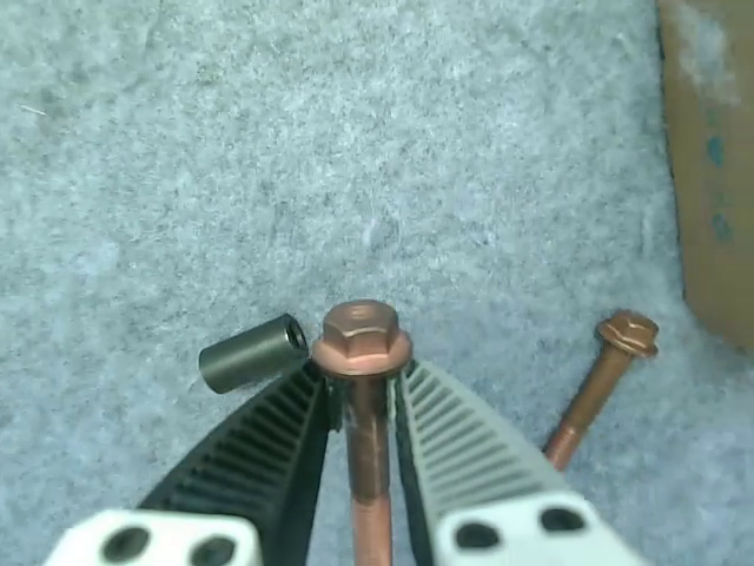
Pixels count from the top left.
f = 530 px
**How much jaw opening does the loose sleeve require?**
18 mm

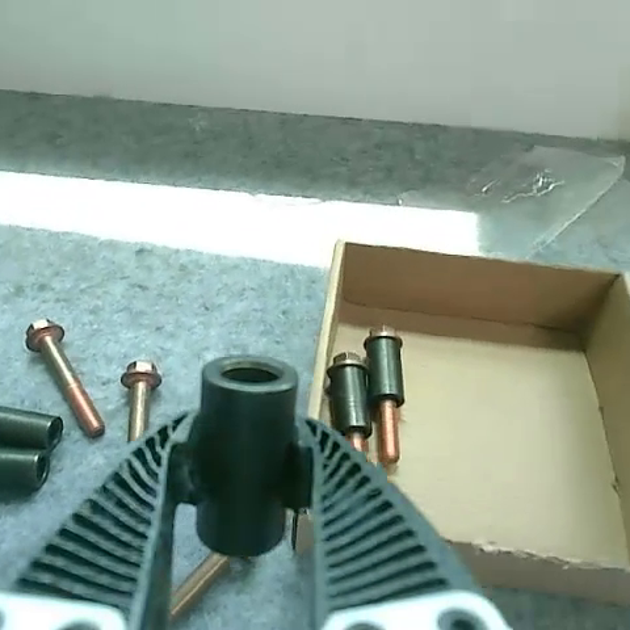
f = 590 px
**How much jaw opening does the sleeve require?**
21 mm

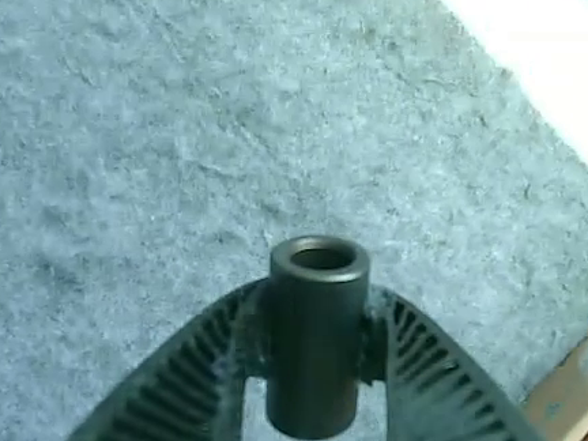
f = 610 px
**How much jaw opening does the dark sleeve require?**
19 mm

